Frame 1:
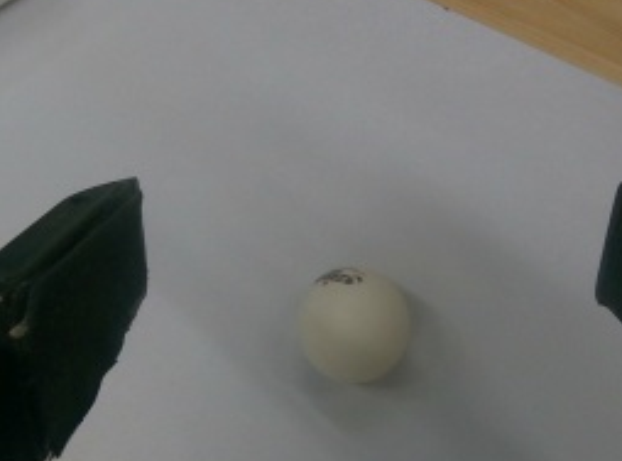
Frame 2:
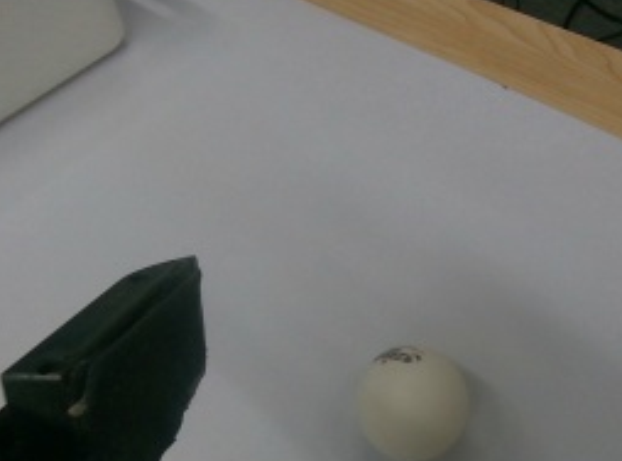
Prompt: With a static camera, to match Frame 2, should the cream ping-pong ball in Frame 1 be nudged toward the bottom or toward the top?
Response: toward the bottom

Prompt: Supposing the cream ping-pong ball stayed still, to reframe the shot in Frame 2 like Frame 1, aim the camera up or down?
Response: down

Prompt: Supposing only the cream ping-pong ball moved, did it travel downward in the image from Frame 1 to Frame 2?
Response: yes

